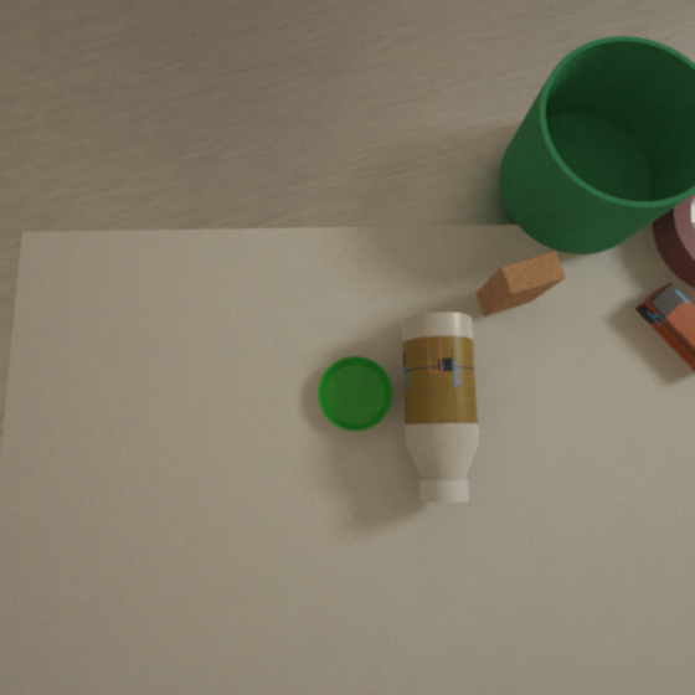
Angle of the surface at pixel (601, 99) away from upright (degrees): 0°
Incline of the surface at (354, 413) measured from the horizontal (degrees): 0°
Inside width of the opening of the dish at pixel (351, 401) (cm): 4.9 cm
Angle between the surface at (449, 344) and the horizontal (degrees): 8°
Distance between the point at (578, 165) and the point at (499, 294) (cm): 13.9 cm
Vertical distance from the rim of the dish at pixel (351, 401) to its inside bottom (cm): 0.6 cm
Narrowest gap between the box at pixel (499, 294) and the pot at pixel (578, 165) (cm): 3.2 cm
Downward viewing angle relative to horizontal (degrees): 80°
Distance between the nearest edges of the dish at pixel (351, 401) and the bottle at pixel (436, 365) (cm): 0.9 cm
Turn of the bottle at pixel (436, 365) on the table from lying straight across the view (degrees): 89°
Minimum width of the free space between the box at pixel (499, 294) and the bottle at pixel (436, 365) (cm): 1.8 cm
